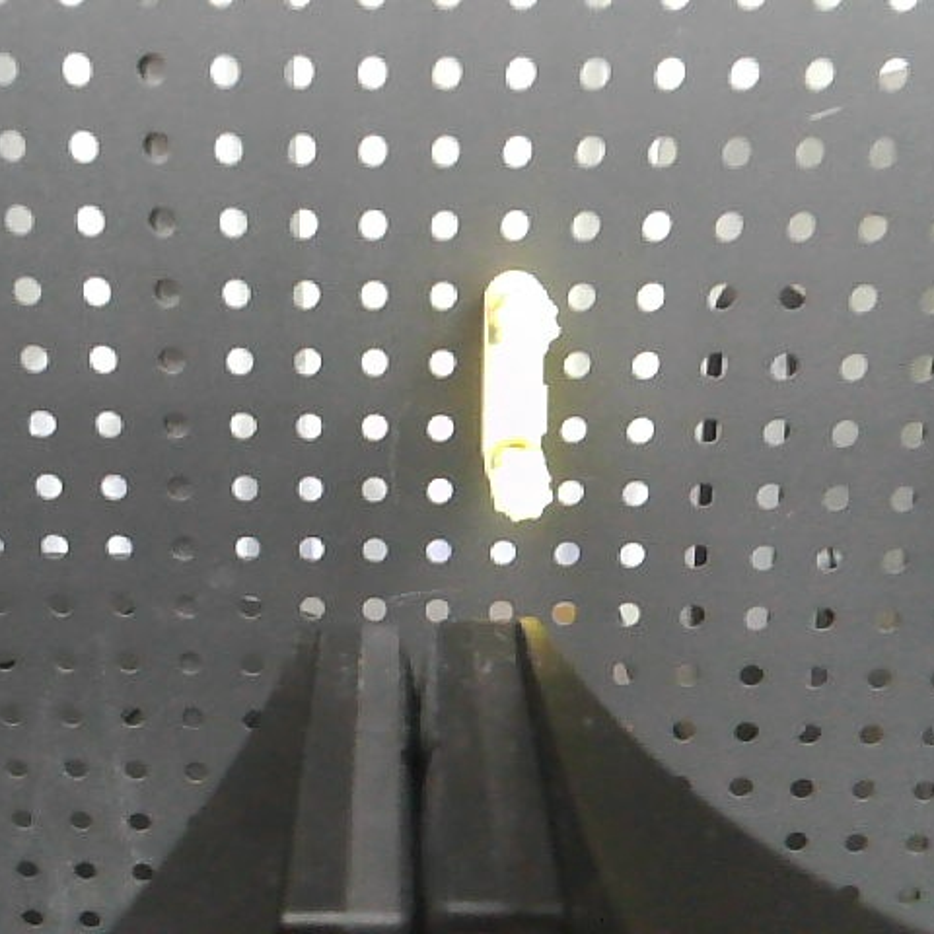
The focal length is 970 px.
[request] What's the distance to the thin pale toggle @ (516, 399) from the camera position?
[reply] 21.4cm, roughly.
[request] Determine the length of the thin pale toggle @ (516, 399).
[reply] I'd say 5.7cm.
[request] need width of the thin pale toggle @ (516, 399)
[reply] About 1.6cm across.
